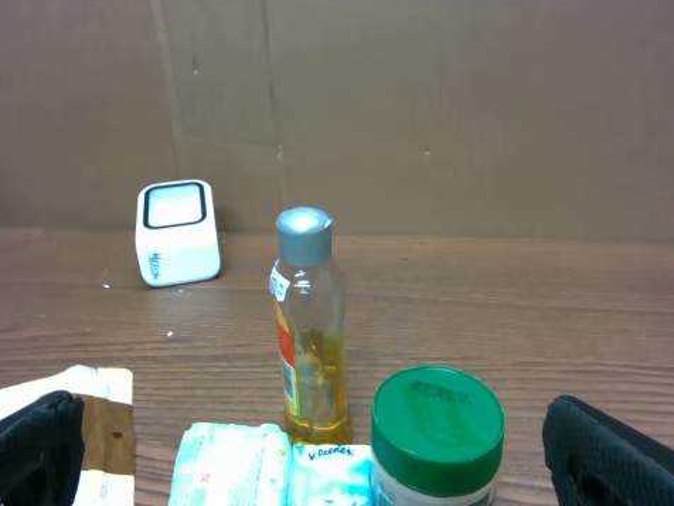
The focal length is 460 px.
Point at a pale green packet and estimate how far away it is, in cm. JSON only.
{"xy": [232, 464], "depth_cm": 27.0}
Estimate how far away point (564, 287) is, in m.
0.482
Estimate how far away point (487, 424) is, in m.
0.222
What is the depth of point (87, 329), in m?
0.455
